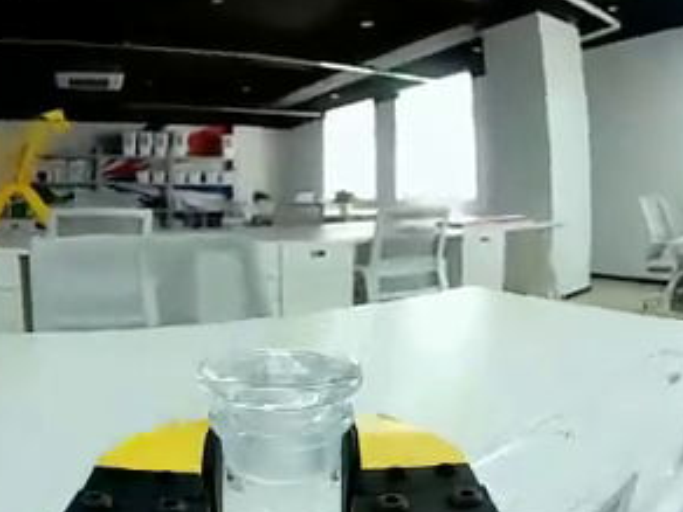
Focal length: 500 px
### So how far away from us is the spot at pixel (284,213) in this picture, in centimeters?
Maybe 459.4 centimeters.

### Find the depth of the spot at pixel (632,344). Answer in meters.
I'd estimate 0.646 meters.

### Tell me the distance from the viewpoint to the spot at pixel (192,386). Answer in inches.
It's roughly 22.0 inches from the lens.

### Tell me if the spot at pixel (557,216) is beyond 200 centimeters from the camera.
yes

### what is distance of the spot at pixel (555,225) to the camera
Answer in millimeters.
Close to 3680 millimeters.

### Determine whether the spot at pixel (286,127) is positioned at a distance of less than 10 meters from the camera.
yes

